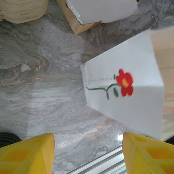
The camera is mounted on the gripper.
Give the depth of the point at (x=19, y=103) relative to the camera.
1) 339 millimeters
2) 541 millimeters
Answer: 1) 339 millimeters
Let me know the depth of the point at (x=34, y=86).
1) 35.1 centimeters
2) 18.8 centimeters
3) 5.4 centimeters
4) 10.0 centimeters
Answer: 1) 35.1 centimeters
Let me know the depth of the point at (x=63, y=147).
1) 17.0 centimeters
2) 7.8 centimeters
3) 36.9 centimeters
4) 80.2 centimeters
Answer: 3) 36.9 centimeters
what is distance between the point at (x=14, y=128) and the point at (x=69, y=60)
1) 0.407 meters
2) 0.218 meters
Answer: 2) 0.218 meters
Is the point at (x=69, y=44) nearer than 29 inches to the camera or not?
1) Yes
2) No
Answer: 1) Yes
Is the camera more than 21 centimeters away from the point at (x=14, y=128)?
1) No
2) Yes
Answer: 2) Yes
